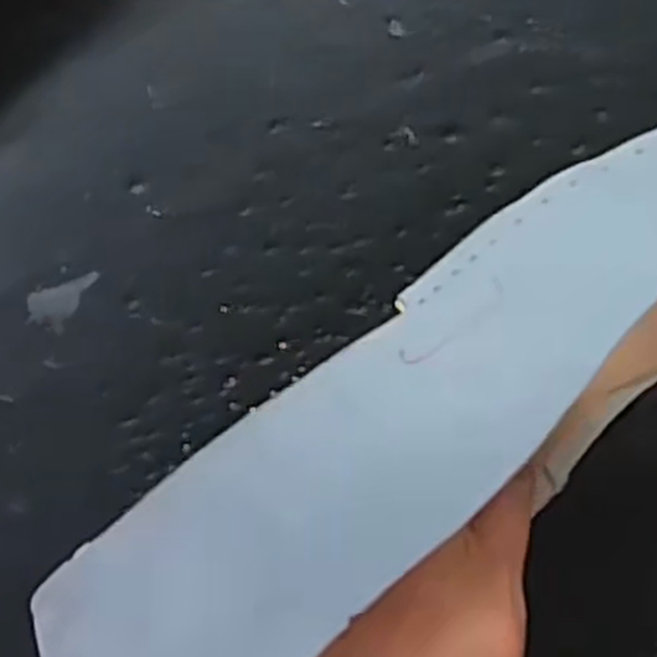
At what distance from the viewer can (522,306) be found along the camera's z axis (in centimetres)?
21.8

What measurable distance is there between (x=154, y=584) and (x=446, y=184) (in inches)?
5.75

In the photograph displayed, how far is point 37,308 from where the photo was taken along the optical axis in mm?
303

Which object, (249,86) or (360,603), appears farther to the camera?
(249,86)

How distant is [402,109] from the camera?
0.934 ft

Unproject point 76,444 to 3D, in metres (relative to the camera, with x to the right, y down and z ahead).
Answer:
(-0.082, 0.038, 0.304)

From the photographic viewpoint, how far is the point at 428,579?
24.0cm

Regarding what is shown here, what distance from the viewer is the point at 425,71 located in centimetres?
28.3

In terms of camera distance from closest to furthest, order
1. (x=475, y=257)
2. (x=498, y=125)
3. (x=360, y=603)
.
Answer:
(x=360, y=603) → (x=475, y=257) → (x=498, y=125)

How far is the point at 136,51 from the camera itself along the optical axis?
11.61 inches

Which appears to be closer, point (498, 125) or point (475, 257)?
point (475, 257)

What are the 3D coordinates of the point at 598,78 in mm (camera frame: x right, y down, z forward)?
(79, -73, 280)

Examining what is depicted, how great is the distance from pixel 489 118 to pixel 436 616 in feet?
0.477

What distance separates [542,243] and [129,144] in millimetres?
140

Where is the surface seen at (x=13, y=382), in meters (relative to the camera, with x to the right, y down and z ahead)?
(-0.103, 0.018, 0.305)

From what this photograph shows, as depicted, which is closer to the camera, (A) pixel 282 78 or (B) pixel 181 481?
(B) pixel 181 481

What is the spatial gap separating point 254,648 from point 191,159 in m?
0.155

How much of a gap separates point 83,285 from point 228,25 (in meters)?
0.093

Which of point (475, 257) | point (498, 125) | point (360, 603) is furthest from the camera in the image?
point (498, 125)

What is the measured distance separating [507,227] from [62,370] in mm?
154

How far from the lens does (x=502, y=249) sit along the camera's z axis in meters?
0.227

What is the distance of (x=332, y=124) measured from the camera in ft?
0.946

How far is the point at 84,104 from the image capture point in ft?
0.978
